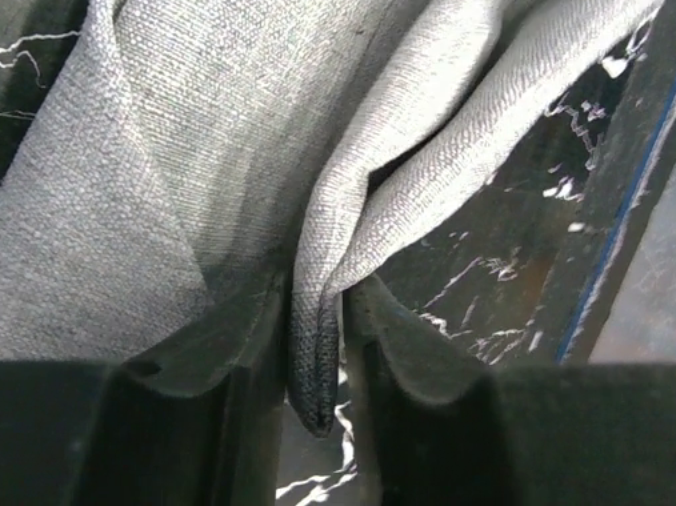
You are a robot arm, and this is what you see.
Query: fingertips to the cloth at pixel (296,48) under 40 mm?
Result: no
